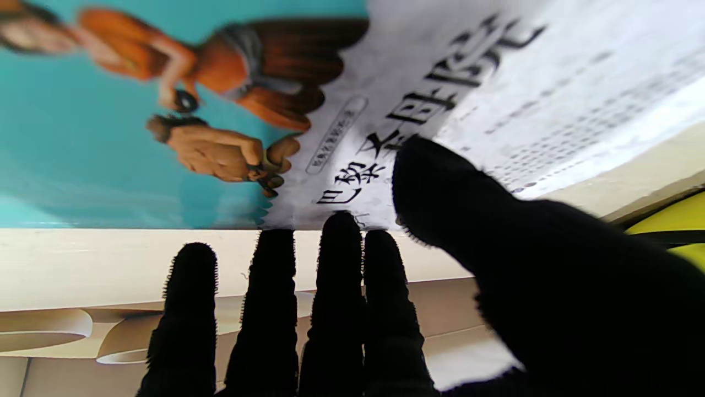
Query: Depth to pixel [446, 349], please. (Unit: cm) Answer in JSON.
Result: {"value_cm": 45.0}
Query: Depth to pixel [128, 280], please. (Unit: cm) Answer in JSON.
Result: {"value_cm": 24.9}
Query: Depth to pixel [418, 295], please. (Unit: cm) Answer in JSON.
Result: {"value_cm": 48.7}
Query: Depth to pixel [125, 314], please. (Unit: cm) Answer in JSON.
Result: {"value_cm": 42.3}
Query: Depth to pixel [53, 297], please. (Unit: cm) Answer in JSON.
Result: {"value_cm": 28.4}
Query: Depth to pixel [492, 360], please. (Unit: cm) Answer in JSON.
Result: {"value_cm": 45.6}
